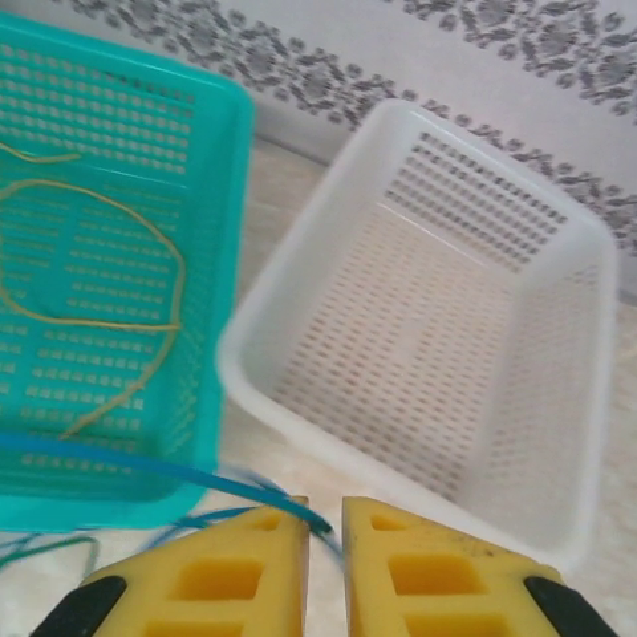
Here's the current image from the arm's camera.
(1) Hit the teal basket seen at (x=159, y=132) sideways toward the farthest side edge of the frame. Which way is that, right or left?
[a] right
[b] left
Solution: [a] right
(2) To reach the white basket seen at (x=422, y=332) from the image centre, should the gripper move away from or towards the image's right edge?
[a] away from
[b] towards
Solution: [b] towards
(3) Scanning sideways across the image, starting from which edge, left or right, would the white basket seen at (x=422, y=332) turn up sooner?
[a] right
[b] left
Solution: [a] right
